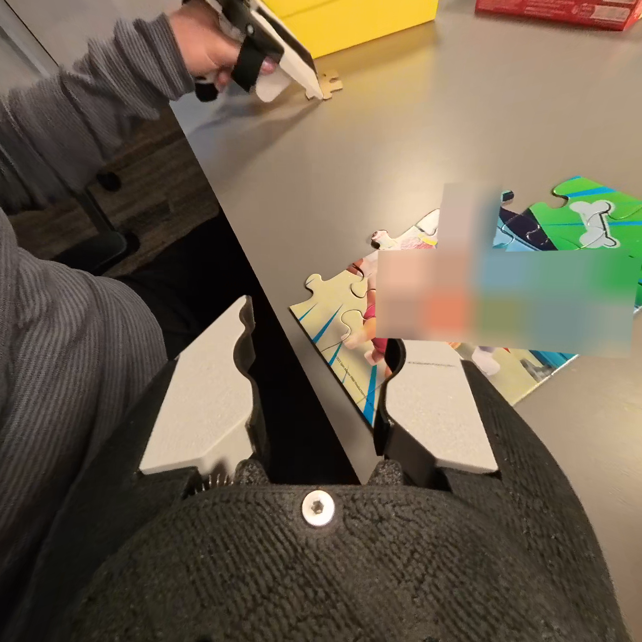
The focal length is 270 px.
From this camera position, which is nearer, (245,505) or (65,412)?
(245,505)

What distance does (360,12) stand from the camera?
351 mm

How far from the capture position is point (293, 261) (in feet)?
0.73

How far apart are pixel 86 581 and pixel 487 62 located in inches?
18.44

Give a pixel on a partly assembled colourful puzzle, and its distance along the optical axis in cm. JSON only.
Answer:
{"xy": [333, 313], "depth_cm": 19.1}

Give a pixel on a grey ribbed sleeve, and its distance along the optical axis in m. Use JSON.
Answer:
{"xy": [69, 347], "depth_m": 0.193}

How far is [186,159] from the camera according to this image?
172.5 centimetres

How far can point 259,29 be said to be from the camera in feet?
0.86

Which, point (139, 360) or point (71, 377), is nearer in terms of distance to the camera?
point (71, 377)

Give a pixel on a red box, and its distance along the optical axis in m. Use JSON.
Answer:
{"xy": [555, 13], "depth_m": 0.300}

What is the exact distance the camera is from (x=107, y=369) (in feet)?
0.69

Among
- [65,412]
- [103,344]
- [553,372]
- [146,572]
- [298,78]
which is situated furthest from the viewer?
[298,78]

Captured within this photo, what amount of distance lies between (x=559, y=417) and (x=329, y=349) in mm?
126

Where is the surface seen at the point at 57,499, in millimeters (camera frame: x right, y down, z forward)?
(-164, 111, 167)

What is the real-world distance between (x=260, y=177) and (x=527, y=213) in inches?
9.60

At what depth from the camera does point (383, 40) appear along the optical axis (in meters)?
0.37

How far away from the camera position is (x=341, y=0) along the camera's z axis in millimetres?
339

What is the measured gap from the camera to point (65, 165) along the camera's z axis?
327mm

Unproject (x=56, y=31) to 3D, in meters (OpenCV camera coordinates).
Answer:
(-1.758, -1.922, 1.787)
